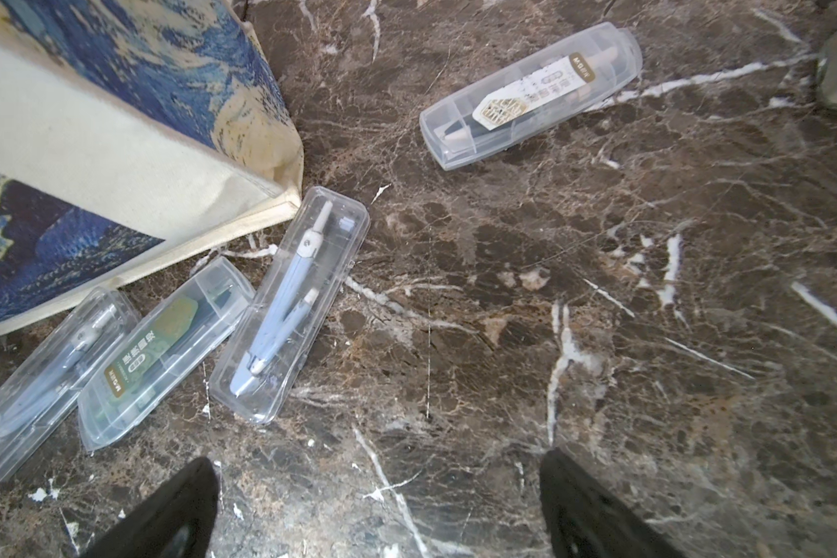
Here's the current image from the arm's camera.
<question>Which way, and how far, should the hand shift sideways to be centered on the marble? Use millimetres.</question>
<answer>Right 120 millimetres</answer>
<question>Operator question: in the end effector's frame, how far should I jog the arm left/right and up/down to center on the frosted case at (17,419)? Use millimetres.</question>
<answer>Left 243 millimetres / down 88 millimetres</answer>
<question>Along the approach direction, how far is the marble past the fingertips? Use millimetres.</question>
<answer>Roughly 102 millimetres</answer>
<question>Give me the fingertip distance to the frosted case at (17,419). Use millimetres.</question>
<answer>Roughly 276 millimetres</answer>
